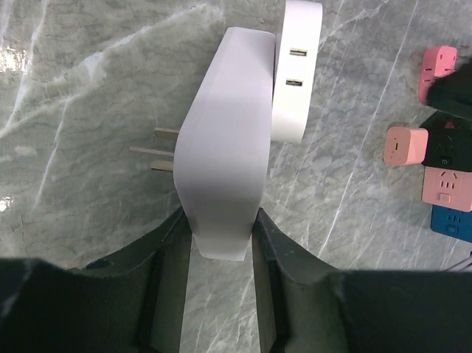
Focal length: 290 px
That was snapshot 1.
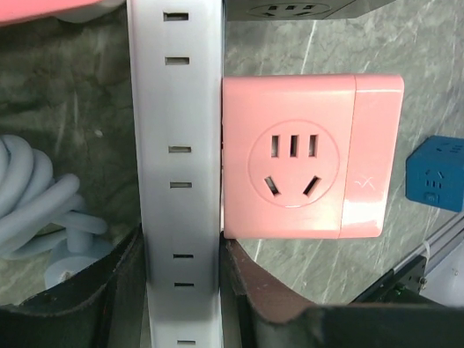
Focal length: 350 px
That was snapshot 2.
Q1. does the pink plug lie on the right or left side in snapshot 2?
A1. right

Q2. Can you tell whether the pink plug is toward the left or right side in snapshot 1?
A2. right

